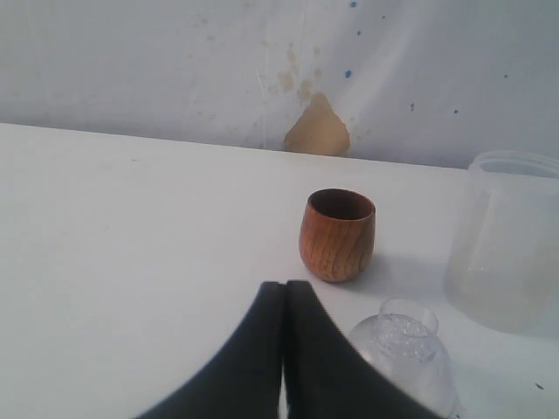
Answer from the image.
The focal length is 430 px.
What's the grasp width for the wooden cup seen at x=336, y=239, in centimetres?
Looks like 6.9cm.

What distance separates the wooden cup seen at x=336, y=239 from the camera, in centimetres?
Maybe 39.3cm.

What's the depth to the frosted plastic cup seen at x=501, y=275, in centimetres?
Roughly 36.7cm.

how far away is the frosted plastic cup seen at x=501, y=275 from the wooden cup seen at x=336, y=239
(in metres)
approx 0.141m

